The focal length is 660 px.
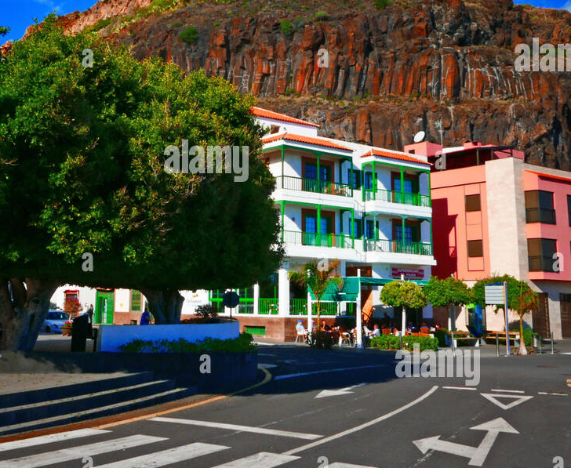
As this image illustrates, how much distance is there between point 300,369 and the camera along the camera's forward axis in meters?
22.3

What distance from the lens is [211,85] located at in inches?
787

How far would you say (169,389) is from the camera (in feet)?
48.7

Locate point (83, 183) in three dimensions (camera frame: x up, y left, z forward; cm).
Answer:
(104, 422, 1332)

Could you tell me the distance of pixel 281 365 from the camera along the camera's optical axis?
23.6 metres

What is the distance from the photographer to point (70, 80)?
13022 mm

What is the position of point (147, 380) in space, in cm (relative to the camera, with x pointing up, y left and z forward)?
(-327, 308, 1462)

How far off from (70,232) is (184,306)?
98.2 ft

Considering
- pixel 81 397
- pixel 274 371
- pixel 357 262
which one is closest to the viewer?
pixel 81 397

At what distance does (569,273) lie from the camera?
51.9m

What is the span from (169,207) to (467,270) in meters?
40.3

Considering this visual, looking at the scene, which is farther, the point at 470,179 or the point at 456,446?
the point at 470,179

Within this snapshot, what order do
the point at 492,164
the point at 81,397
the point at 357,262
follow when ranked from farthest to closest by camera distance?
1. the point at 492,164
2. the point at 357,262
3. the point at 81,397

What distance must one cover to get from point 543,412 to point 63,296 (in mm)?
46239

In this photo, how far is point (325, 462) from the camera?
8517 mm

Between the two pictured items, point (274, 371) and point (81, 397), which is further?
point (274, 371)

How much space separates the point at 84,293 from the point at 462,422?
143 ft

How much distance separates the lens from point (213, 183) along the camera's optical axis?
17.3 metres

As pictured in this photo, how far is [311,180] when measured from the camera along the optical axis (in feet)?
137

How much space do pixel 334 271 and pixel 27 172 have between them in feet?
98.9

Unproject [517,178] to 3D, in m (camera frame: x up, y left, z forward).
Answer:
(4.15, -16.77, 50.27)

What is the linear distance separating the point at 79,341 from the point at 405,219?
114 ft

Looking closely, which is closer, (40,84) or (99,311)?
(40,84)
